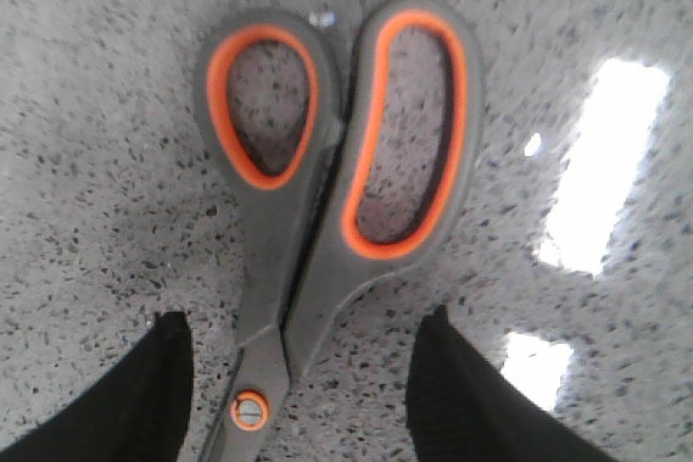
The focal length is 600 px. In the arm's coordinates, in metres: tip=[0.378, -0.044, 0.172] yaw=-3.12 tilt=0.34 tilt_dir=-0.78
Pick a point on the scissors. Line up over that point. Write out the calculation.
Scissors: pixel (309, 260)
Going straight down, the gripper lands at: (339, 292)
Error right in the picture ~ -0.008 m
Error up in the picture ~ 0.007 m
Picture right, in the arm's axes = (cos(yaw), sin(yaw)) = (cos(-3.12), sin(-3.12)) = (-1.000, -0.022)
Picture up, in the arm's axes = (-sin(yaw), cos(yaw)) = (0.022, -1.000)
Move = error right * picture right + error up * picture up = -0.008 * (-1.000, -0.022) + 0.007 * (0.022, -1.000) = (0.008, -0.007) m
New position = tip + move = (0.378, -0.044) + (0.008, -0.007) = (0.386, -0.051) m
Length of the move = sqrt(0.008**2 + (-0.007)**2) = 0.011 m
Lined up before the move (within 0.02 m)? 0.011 < 0.02, so yes
